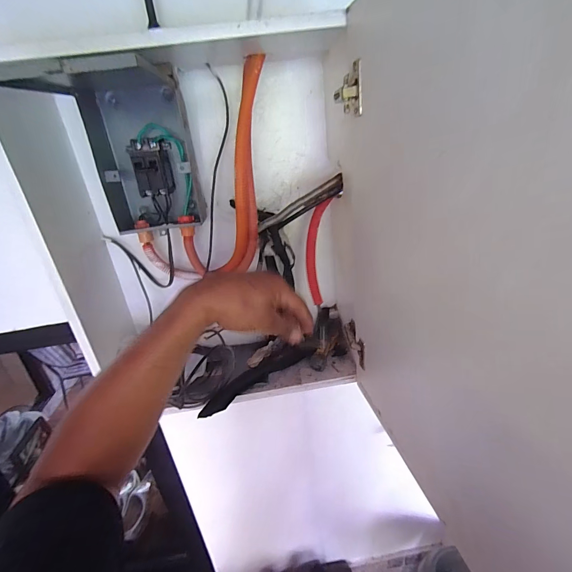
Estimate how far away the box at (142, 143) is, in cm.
58.3
